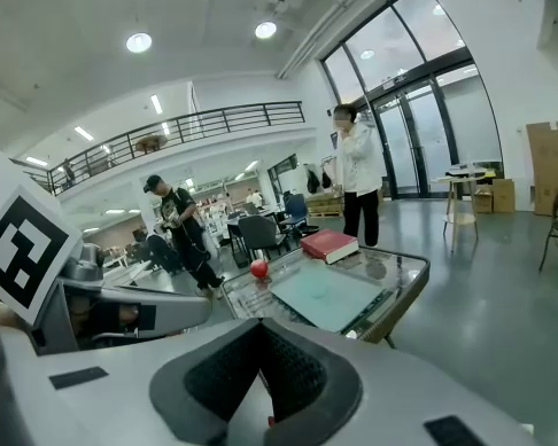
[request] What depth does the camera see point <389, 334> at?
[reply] 57.8 cm.
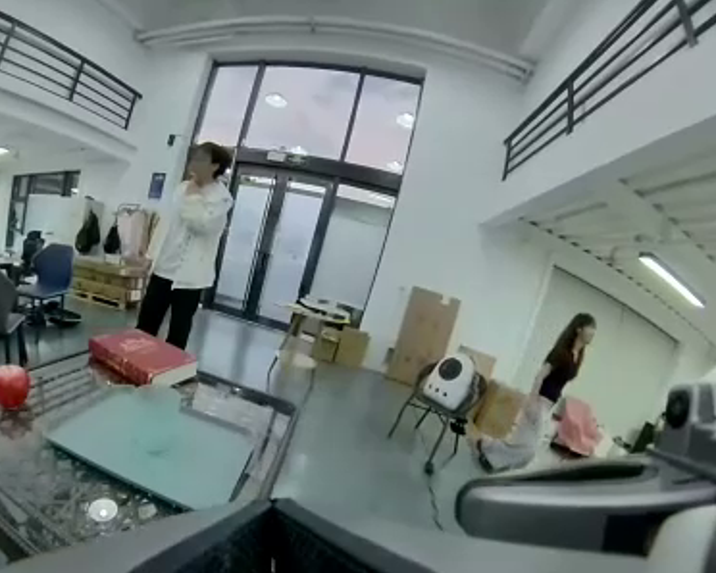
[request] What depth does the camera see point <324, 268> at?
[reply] 445.2 cm.
